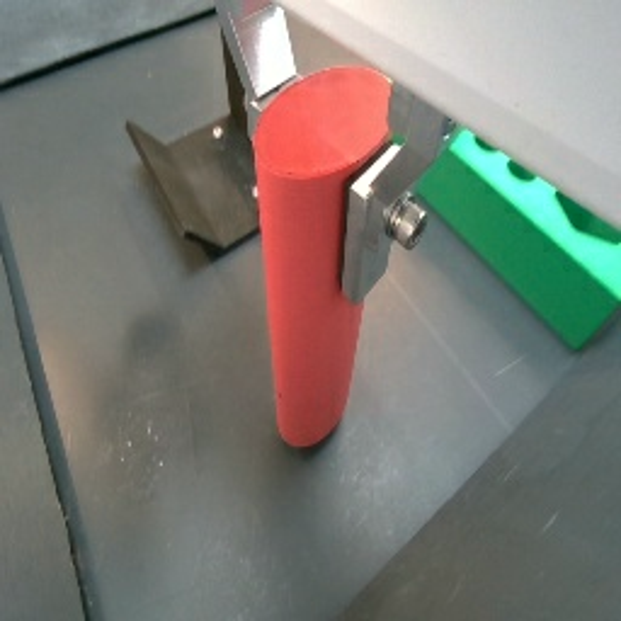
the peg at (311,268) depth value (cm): 14.5
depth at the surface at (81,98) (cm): 40.2
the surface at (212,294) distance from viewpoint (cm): 29.1
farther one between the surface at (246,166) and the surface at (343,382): surface at (246,166)
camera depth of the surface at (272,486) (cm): 22.9
